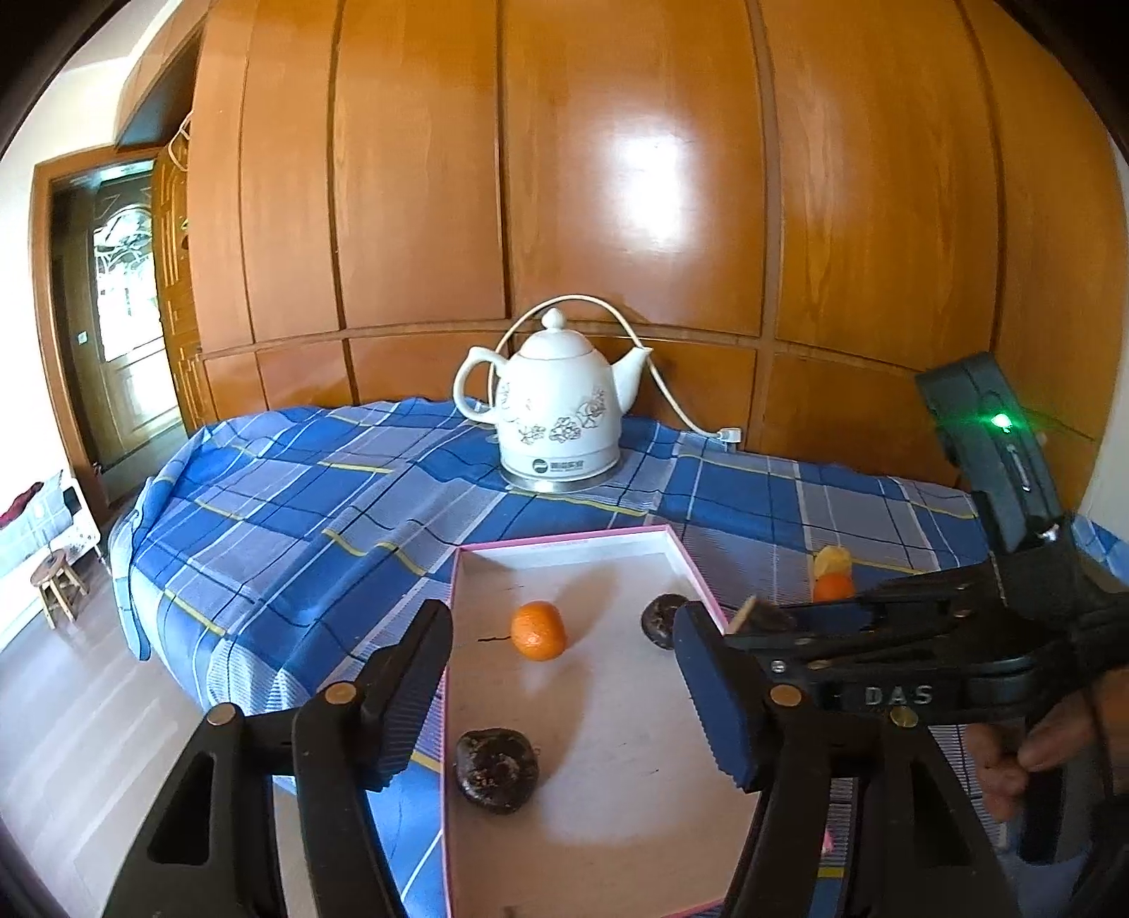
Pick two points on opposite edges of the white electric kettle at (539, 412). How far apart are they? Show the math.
Actual size ≈ 19.0 cm
Edge pixels: (511, 479), (574, 331)
Apparent size = √((574 - 511)² + (479 - 331)²) = 161 px
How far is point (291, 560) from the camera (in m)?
0.40
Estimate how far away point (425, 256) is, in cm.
63.3
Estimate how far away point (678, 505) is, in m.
0.46
